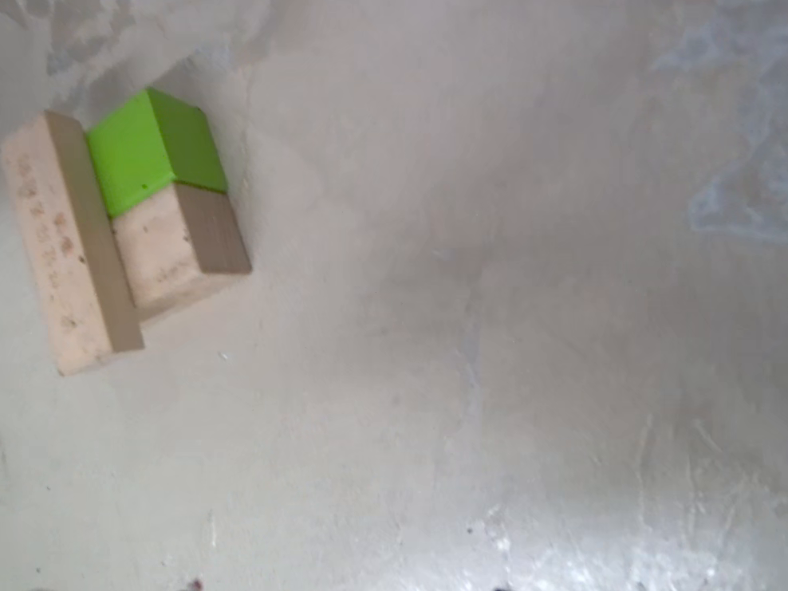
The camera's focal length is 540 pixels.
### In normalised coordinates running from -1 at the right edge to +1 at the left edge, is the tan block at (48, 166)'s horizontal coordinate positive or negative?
Positive.

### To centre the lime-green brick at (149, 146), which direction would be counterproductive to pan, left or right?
Right.

